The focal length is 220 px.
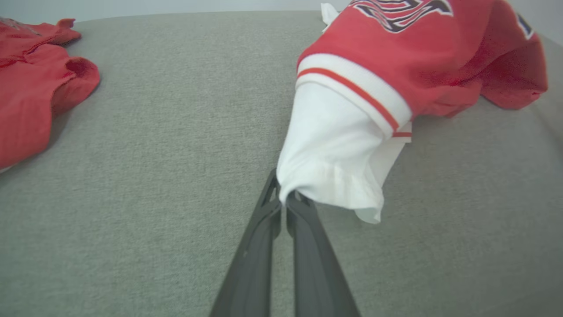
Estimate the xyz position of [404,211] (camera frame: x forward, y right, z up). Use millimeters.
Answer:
(162, 97, -34)

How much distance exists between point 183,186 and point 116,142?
0.08 metres

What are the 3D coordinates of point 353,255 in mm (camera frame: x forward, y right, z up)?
(146, 51, -61)

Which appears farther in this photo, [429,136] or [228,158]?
[429,136]

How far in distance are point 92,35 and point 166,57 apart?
15.6 centimetres

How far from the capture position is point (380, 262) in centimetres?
14.6

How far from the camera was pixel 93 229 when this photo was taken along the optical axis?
144 mm

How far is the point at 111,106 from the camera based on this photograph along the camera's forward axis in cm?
19.8

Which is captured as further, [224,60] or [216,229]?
[224,60]

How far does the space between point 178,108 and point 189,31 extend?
0.17 meters

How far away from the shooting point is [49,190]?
0.15 meters

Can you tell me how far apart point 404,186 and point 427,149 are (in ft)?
0.16

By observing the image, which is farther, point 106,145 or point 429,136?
point 429,136

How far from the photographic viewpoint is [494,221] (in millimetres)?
165

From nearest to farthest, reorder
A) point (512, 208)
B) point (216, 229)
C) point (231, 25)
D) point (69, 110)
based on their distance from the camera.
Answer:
point (216, 229) → point (512, 208) → point (69, 110) → point (231, 25)

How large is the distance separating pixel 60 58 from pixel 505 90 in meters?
0.51

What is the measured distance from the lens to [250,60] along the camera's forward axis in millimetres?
244

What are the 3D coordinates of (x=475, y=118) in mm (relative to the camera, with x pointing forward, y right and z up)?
(214, 207, 52)

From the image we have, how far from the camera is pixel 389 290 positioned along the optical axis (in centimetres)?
13.9

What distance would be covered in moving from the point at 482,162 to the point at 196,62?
312 mm

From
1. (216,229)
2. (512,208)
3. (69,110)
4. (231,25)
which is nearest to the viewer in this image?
(216,229)

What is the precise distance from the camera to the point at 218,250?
14.4 centimetres

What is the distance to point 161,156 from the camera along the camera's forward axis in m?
0.17
